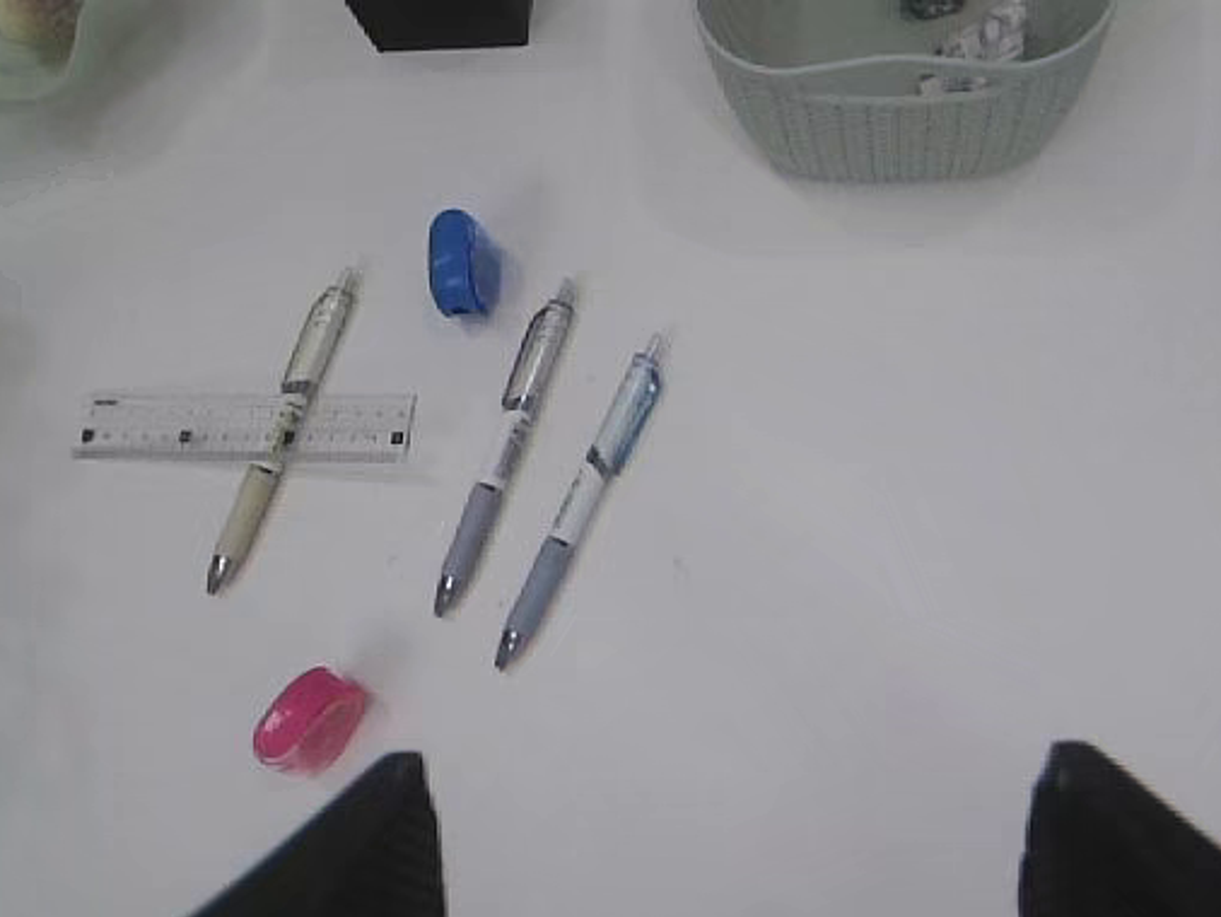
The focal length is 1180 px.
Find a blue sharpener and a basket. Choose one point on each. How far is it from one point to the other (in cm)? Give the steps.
Blue sharpener: at (462, 264), depth ≈ 47.8 cm
Basket: at (901, 100), depth ≈ 41.9 cm
Gap in the image plane ≈ 17.4 cm
Depth gap = 47.8 - 41.9 = 5.9 cm
Distance = √(gap in the image plane² + depth gap²) = √(17.4² + 5.9²) = 18.4 cm
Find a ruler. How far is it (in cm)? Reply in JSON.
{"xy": [244, 428], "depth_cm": 50.2}
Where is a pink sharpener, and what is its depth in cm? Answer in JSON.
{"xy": [312, 720], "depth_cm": 44.2}
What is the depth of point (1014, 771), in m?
0.43
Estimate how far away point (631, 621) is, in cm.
46.6
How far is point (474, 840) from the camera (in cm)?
45.3
